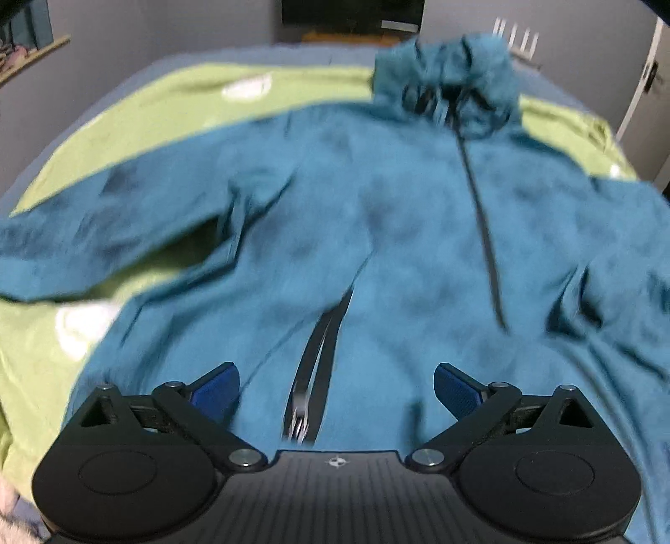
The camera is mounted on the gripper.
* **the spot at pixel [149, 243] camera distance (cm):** 24.6
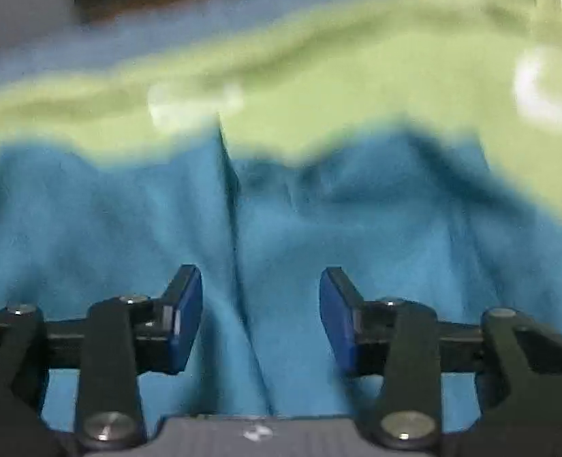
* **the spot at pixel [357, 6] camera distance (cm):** 51.0
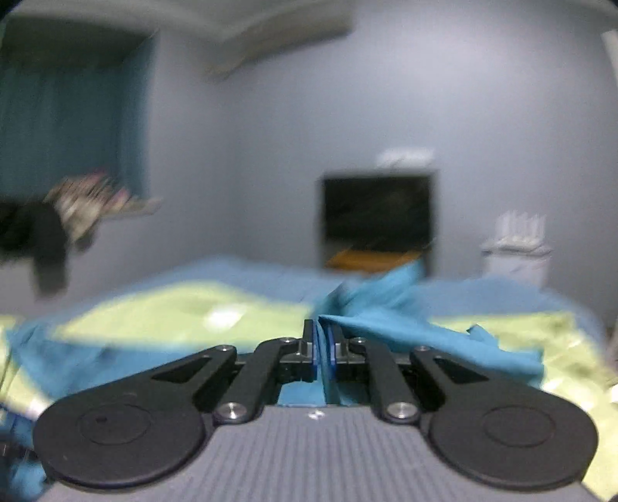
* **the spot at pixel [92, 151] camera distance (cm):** 155.0
